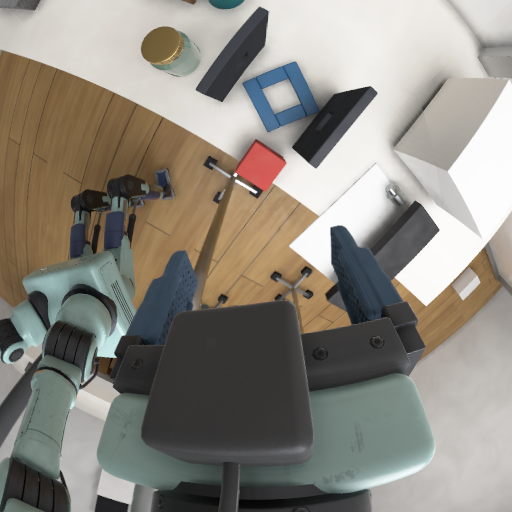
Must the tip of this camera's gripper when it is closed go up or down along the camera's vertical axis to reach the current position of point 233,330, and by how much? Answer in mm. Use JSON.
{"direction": "down", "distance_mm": 16}

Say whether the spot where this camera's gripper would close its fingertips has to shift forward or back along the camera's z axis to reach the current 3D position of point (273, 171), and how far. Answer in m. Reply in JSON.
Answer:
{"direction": "forward", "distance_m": 0.204}

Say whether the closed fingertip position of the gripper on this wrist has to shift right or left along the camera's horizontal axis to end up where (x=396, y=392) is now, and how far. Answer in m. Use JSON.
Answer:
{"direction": "right", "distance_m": 0.033}

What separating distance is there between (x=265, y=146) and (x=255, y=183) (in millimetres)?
65

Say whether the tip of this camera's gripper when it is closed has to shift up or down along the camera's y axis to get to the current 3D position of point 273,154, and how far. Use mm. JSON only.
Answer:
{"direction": "up", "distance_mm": 157}

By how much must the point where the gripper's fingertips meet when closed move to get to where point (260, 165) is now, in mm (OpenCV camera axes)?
(5, -141, 198)

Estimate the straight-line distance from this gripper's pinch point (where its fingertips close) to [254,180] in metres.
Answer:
0.244

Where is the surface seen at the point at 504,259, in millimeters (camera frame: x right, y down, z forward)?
(1834, 26, 1082)

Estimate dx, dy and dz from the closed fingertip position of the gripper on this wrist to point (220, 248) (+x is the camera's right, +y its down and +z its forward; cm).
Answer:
(-20.1, -4.2, 116.9)

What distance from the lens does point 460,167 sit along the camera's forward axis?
226mm

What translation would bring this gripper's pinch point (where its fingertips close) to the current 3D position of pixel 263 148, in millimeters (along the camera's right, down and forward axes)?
(9, -165, 183)

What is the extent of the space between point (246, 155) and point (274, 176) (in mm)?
56

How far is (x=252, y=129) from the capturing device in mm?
377

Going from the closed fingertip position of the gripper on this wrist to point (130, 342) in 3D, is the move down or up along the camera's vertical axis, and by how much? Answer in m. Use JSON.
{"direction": "down", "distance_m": 0.038}

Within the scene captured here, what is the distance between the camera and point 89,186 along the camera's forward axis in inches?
43.34

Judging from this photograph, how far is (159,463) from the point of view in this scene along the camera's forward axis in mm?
41

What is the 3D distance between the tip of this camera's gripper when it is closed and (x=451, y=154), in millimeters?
311

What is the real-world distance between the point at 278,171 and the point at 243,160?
0.058 meters

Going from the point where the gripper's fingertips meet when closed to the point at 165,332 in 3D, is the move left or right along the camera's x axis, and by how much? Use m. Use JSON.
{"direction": "left", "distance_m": 0.048}

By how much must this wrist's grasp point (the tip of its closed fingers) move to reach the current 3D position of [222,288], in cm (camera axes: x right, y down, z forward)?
(-21.3, 20.5, 132.9)
